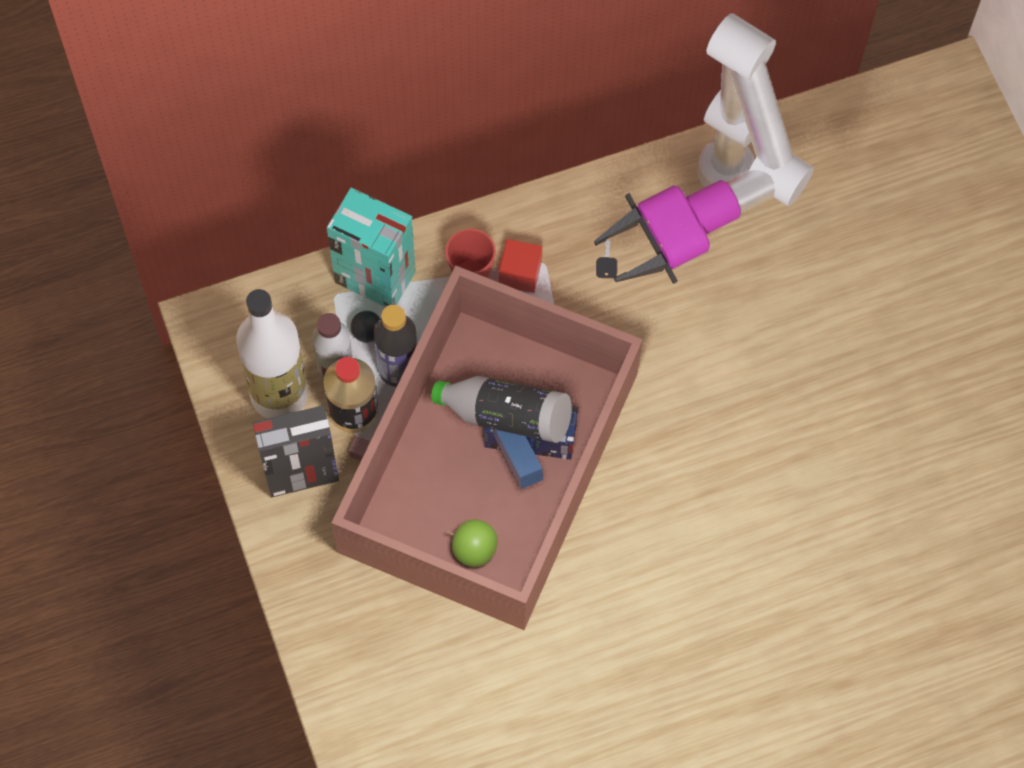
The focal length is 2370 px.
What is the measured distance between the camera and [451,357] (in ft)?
10.271

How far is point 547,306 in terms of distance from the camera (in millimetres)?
3031

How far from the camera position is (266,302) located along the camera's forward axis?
9.293 ft

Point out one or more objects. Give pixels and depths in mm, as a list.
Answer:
- bottle [330, 342]: 3013 mm
- block [520, 458]: 2970 mm

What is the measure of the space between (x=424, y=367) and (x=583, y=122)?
31.61 inches

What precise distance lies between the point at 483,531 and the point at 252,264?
0.940 metres

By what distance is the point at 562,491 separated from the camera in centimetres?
306.2

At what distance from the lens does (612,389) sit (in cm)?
298.9

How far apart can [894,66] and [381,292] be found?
797 mm

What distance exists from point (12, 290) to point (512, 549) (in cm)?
128.7

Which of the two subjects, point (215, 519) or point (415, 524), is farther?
point (215, 519)

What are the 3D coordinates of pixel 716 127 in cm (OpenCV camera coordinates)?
(26.6, -33.4, 308.6)

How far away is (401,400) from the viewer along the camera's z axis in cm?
299.3

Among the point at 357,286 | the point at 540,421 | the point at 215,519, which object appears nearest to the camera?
the point at 540,421

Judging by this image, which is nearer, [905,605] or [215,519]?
[905,605]

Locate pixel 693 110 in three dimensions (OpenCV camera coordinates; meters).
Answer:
(0.293, -0.441, 3.825)

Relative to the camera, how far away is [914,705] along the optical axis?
9.722 feet

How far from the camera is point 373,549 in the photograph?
9.674 feet
